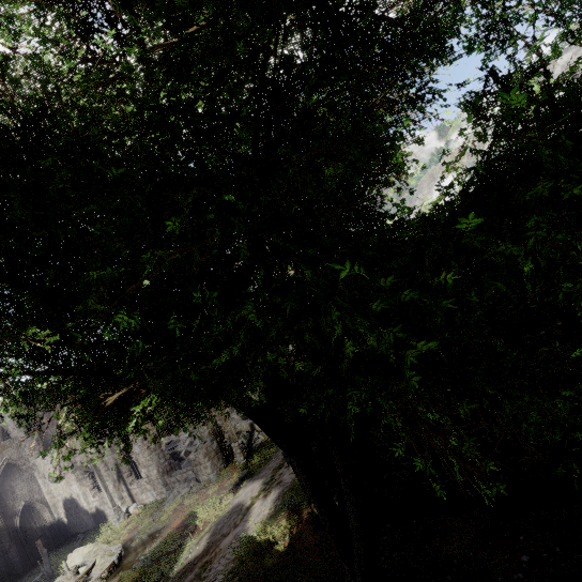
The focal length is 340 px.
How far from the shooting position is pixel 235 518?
13.5 metres

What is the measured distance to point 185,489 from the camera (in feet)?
65.4

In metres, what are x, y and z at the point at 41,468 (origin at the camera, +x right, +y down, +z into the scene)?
(-21.63, 15.49, 29.31)

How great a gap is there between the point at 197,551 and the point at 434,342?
15.3 metres

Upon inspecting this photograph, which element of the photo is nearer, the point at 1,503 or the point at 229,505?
the point at 229,505

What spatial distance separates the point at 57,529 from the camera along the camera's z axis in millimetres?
28723

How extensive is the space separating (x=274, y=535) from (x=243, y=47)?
43.2ft

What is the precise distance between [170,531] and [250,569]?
793 cm

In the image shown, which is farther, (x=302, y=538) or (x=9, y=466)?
(x=9, y=466)

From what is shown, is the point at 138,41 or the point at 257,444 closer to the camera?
the point at 138,41

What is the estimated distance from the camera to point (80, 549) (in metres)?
17.9

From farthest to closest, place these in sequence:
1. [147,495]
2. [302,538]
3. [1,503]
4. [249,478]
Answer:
[1,503], [147,495], [249,478], [302,538]

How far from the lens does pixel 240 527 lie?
12572 millimetres

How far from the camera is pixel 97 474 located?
2244cm

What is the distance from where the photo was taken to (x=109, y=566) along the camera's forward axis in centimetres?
1451

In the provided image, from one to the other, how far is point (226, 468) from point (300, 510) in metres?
10.3

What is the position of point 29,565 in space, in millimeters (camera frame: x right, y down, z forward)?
(-20566, 21711, 26161)

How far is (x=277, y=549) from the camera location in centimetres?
1016

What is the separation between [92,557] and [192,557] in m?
7.15

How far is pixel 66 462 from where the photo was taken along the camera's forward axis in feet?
88.4

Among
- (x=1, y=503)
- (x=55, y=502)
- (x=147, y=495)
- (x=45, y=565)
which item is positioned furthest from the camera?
(x=55, y=502)

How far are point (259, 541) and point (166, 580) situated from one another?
3875 millimetres

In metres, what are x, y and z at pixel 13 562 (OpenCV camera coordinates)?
(-21.15, 20.79, 25.39)
